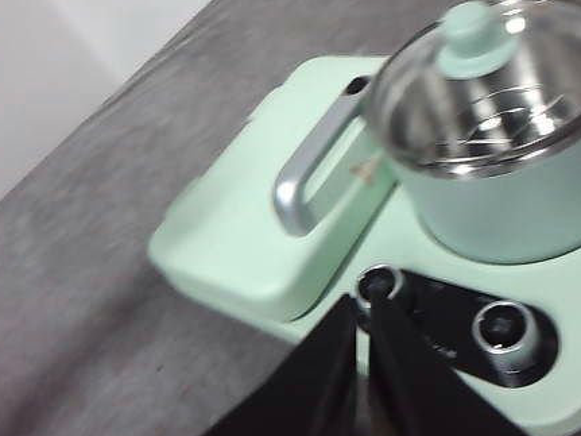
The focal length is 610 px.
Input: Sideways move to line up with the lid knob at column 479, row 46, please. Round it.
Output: 7 cm right.
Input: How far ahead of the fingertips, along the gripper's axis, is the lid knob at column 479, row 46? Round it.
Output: 24 cm.
